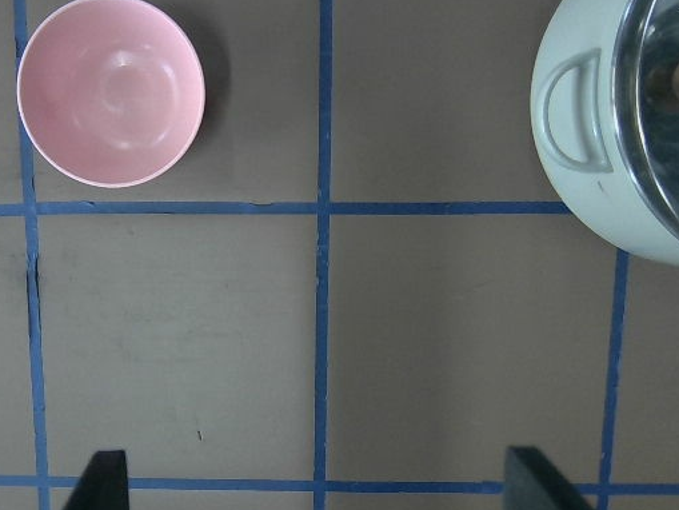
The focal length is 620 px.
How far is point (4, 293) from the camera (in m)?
0.516
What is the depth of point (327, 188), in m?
0.495
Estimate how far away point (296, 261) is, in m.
0.503
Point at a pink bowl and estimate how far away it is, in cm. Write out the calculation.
Pixel: (110, 78)
Edges: (18, 90), (203, 90)
Apparent size = 203 - 18 = 185 px
Real size ≈ 13.3 cm
Depth = focal length × real size / apparent size = 620 × 13.3 / 185 = 44.6 cm
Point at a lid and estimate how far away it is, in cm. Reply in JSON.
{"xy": [658, 75], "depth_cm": 42.6}
